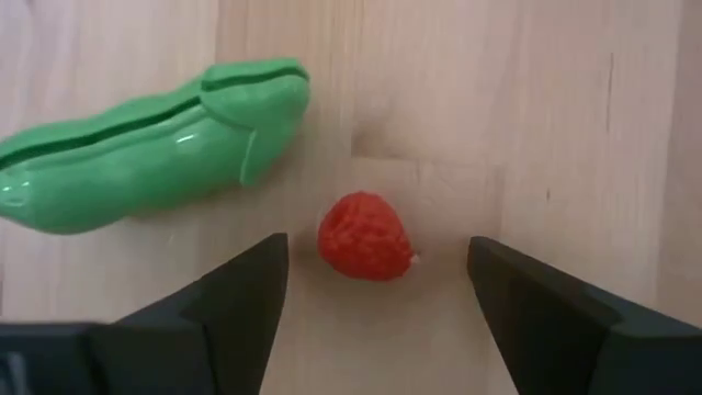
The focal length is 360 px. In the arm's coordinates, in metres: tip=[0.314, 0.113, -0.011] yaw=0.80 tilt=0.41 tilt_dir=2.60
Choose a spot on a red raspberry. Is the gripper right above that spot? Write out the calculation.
Red raspberry: pixel (364, 247)
Spot straight below the gripper: (383, 254)
Error right in the picture: about -0.005 m
Error up in the picture: about 0.004 m
Picture right, in the arm's axes = (cos(yaw), sin(yaw)) = (cos(0.80), sin(0.80)) = (0.697, 0.717)
Picture up, in the arm's axes = (-sin(yaw), cos(yaw)) = (-0.717, 0.697)
Move = error right * picture right + error up * picture up = -0.005 * (0.697, 0.717) + 0.004 * (-0.717, 0.697) = (-0.006, -0.001) m
New position = tip + move = (0.314, 0.113) + (-0.006, -0.001) = (0.308, 0.112) m
Length of the move = sqrt((-0.006)^2 + (-0.001)^2) = 0.006 m
Lined up (within 0.02 m)? 0.006 < 0.02, so yes
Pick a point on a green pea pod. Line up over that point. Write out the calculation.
Green pea pod: pixel (117, 164)
Spot straight below the gripper: (383, 254)
Error right in the picture: about -0.068 m
Error up in the picture: about 0.025 m
Picture right, in the arm's axes = (cos(yaw), sin(yaw)) = (cos(0.80), sin(0.80)) = (0.697, 0.717)
Picture up, in the arm's axes = (-sin(yaw), cos(yaw)) = (-0.717, 0.697)
Move = error right * picture right + error up * picture up = -0.068 * (0.697, 0.717) + 0.025 * (-0.717, 0.697) = (-0.065, -0.031) m
New position = tip + move = (0.314, 0.113) + (-0.065, -0.031) = (0.249, 0.082) m
Length of the move = sqrt((-0.065)^2 + (-0.031)^2) = 0.072 m
Lined up to begin with (within 0.02 m)? 0.072 >= 0.02, so no
